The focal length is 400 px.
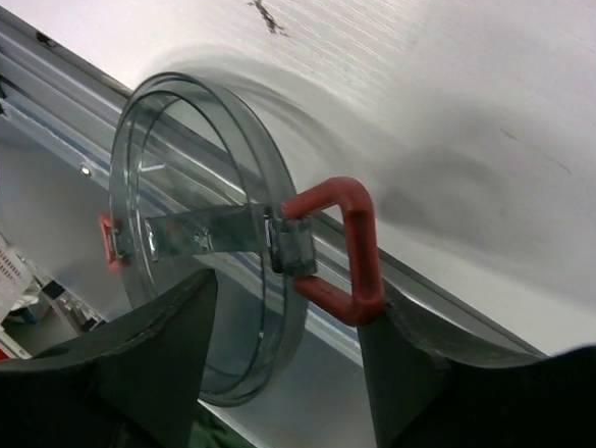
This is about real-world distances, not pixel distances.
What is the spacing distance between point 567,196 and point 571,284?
0.036m

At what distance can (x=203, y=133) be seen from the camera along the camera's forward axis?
7.01 inches

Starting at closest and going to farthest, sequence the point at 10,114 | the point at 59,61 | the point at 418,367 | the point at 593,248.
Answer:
the point at 418,367 < the point at 593,248 < the point at 59,61 < the point at 10,114

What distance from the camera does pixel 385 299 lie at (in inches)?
4.22

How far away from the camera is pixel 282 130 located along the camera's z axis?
0.530ft

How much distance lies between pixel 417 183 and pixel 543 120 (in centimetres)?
4.5

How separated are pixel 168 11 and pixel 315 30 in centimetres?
6.7

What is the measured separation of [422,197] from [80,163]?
0.836 ft

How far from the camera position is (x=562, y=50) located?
0.299 feet

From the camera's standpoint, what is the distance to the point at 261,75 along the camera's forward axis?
0.487 ft

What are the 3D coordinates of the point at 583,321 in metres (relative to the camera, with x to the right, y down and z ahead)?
(0.099, 0.034, 0.138)

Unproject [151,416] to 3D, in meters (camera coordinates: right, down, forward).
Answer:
(-0.031, 0.040, 0.084)

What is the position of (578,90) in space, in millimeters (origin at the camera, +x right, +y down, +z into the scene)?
(67, -32, 94)

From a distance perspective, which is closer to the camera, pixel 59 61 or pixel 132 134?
pixel 132 134

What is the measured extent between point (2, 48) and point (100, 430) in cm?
27.5

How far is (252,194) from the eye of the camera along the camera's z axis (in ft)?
0.480

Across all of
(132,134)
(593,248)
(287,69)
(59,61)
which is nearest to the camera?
(593,248)

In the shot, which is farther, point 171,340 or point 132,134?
point 132,134

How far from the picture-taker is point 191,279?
0.416ft

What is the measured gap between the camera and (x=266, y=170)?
0.147m

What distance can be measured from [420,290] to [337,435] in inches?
8.86

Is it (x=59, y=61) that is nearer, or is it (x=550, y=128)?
(x=550, y=128)

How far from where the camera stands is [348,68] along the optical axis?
0.413 ft
